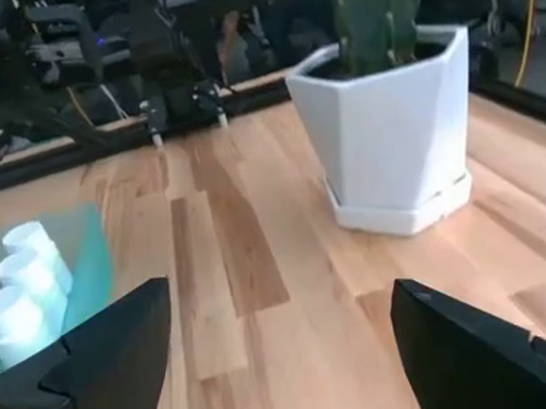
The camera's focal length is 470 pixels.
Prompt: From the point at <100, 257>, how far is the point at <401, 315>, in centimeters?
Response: 37

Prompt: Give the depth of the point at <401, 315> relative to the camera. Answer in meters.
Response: 0.10

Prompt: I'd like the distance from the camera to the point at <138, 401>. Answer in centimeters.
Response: 8

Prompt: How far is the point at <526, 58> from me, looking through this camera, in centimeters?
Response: 306

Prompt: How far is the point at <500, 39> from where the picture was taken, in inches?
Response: 137

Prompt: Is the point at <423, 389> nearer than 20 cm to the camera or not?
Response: yes

